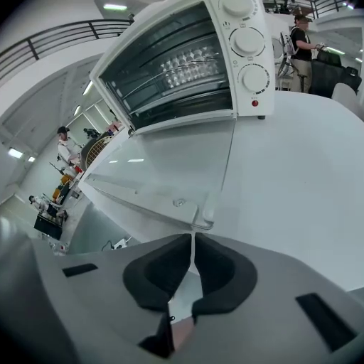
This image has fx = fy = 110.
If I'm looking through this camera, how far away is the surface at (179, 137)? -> 253 mm.
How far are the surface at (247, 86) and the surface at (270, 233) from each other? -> 221 mm.
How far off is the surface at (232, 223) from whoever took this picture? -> 111 mm.
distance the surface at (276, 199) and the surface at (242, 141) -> 123 mm.
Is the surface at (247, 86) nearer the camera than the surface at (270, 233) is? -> No.
